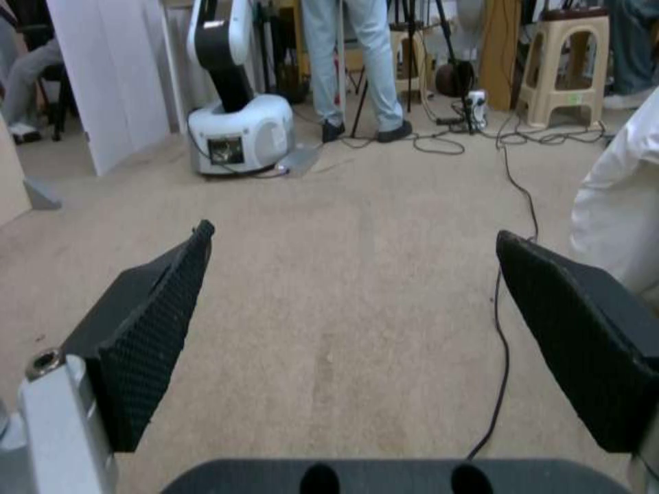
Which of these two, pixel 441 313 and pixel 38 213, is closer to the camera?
pixel 441 313

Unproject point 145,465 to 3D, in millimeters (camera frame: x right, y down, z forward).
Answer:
(-325, 283, 587)

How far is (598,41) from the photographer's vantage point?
168.7cm

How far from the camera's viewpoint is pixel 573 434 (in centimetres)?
55.7

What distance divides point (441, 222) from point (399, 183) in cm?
33.2

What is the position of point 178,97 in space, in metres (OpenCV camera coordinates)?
(-1.064, -0.797, 2.335)

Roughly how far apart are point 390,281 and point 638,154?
546 millimetres

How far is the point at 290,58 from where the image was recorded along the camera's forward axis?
12.410 feet

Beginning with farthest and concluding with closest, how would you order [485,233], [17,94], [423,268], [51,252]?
[17,94] → [51,252] → [485,233] → [423,268]

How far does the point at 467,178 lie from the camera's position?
4.750 ft

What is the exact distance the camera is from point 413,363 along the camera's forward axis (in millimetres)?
706

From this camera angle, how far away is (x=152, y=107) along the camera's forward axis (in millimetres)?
2261

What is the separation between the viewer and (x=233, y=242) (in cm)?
117.3

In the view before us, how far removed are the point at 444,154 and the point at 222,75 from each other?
3.618 ft

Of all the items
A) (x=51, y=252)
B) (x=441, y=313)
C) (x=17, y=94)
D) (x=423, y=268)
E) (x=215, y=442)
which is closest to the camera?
(x=215, y=442)

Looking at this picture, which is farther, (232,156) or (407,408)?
(232,156)

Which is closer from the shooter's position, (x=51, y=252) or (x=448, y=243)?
(x=448, y=243)

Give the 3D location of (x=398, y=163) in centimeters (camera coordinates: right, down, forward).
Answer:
(32.4, -31.4, 164.5)

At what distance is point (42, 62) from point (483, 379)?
319.7cm

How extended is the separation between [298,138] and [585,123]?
1.665 meters

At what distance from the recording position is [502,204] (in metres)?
1.230

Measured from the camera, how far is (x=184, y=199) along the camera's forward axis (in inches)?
58.93

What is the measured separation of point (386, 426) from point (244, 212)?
0.939 metres
